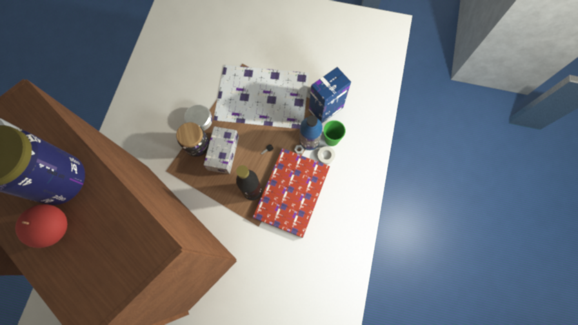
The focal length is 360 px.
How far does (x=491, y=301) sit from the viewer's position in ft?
6.054

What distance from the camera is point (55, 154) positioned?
49.6 centimetres

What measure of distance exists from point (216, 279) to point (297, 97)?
2.054ft

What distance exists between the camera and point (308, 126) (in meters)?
1.010

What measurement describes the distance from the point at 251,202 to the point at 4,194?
633mm

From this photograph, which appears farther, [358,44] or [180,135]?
[358,44]

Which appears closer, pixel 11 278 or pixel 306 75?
pixel 306 75

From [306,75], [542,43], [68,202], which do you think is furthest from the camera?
[542,43]

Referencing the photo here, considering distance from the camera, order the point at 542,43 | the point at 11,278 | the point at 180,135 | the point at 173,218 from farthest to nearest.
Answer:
1. the point at 11,278
2. the point at 542,43
3. the point at 180,135
4. the point at 173,218

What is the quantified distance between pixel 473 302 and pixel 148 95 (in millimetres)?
1835

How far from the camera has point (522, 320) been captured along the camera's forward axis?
1.817m

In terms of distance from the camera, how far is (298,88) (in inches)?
47.56

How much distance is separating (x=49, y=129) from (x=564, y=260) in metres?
2.354

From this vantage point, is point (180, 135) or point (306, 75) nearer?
point (180, 135)

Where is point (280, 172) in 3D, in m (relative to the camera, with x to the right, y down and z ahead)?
(-0.025, 0.031, 1.102)

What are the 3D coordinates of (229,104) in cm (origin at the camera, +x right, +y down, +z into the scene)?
(-20.0, -19.6, 119.3)

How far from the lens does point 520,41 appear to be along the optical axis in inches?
70.50

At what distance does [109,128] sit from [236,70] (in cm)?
46.2

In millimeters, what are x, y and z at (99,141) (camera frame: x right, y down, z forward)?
(-386, -43, 726)

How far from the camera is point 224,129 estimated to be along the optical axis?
3.632 feet

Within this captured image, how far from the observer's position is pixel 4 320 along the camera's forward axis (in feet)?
6.052

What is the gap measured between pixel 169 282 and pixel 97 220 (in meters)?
0.159

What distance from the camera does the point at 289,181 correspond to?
109.3cm
